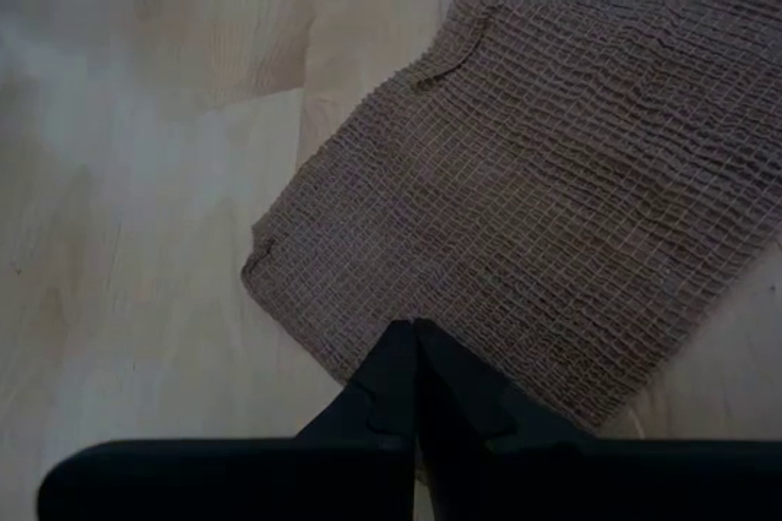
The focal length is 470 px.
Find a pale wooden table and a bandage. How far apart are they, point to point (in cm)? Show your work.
Pale wooden table: pixel (91, 261), depth ≈ 16.2 cm
Bandage: pixel (537, 188), depth ≈ 10.8 cm
Difference in the image plane ≈ 13.6 cm
Depth difference = 16.2 - 10.8 = 5.4 cm
Total distance = √(difference in the image plane² + depth difference²) = √(13.6² + 5.4²) = 14.6 cm
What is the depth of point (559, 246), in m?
0.103
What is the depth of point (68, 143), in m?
0.185
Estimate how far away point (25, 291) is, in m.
0.172
